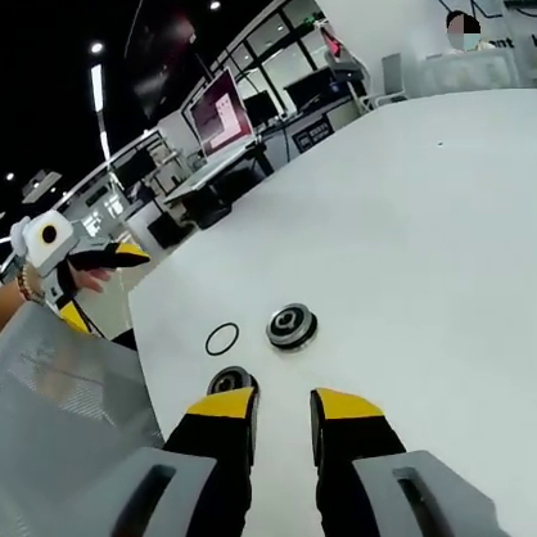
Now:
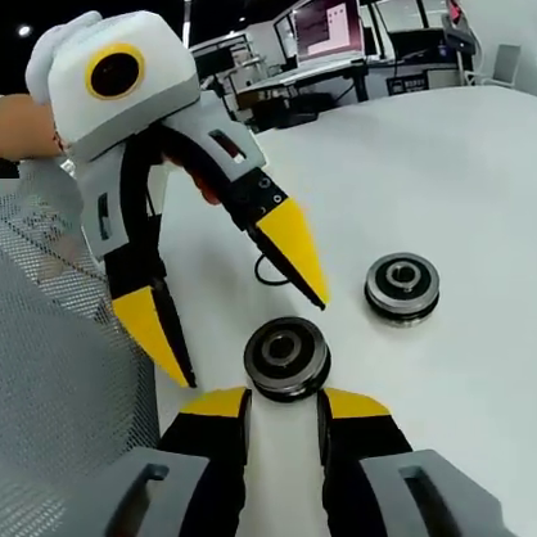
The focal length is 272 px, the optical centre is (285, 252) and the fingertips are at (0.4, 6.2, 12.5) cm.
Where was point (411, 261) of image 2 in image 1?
[292, 308]
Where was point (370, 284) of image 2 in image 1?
[269, 332]
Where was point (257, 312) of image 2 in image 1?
[211, 372]
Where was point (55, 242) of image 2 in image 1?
[57, 360]
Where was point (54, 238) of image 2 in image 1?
[56, 358]
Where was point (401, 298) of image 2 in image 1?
[289, 333]
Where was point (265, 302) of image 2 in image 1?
[214, 364]
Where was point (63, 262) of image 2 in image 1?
[73, 375]
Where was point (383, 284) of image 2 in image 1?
[275, 329]
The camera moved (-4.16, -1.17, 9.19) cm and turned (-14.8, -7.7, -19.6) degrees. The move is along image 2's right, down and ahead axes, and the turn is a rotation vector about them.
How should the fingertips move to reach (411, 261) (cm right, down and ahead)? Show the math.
In image 1: (292, 308)
Lens distortion: too large to triangulate
Depth by eye ≈ 14.5 cm
Right of the camera ≈ 7.3 cm
Down from the camera ≈ 0.5 cm
Offset = (right, down, depth) - fingertips = (7.3, 0.5, 14.5) - (0.4, 6.2, 12.5) = (6.9, -5.7, 2.0) cm
Between the fingers? no
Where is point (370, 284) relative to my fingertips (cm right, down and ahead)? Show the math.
In image 1: (269, 332)
Lens distortion: small
Without the rotation = (269, 332) rotated by (14.8, 7.7, 19.6) degrees = (292, 257)
Disparity in x = 292 - 370 = -78 px
Pixels from centre = 292 - 285 = 7 px
Depth = (focal length · move right - pixels from centre · move ahead) / disparity = (272 · (-4.16) - 7 · 9.19) / (-78) = (-1131.52 - 64.33) / (-78) = -1195.85 / (-78) = 15.3 cm
Right of the camera ≈ 5.0 cm
Down from the camera ≈ 1.9 cm
Offset = (right, down, depth) - fingertips = (5.0, 1.9, 15.3) - (0.4, 6.2, 12.5) = (4.6, -4.3, 2.8) cm
Between the fingers? no
